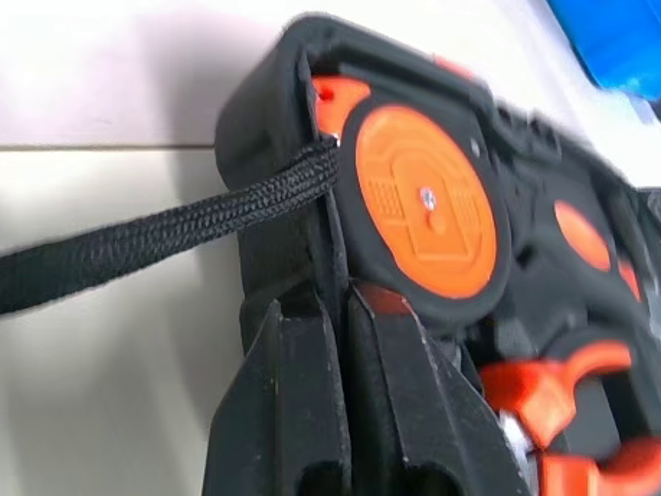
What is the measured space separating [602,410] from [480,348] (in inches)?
1.91

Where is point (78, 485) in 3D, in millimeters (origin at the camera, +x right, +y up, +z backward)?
(-44, -41, -94)

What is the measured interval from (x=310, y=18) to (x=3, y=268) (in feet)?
0.314

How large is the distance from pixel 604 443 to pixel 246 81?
0.419ft

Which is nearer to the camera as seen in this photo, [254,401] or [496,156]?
[254,401]

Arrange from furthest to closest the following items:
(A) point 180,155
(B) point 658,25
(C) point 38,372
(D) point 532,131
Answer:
(B) point 658,25 → (D) point 532,131 → (A) point 180,155 → (C) point 38,372

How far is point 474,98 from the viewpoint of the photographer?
17.1 cm

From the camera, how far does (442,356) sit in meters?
0.075

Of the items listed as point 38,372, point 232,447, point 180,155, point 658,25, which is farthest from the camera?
point 658,25

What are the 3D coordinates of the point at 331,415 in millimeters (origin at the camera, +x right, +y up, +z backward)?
(0, -19, -63)

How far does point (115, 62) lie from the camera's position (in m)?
0.141

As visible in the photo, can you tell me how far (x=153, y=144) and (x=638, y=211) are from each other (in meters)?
0.188

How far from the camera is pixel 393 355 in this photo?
0.071 metres

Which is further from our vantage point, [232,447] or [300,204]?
[300,204]

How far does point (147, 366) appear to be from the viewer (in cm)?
11.1

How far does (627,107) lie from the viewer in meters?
0.590

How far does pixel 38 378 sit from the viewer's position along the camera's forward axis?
0.317 ft

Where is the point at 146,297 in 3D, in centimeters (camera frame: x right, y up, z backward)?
(-3.9, -1.1, -11.8)

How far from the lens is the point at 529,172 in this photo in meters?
0.182

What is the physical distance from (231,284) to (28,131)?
2.21 inches

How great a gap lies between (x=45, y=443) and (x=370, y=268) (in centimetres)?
6.6

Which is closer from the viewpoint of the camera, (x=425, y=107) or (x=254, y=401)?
(x=254, y=401)

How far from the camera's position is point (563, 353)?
14.6 cm
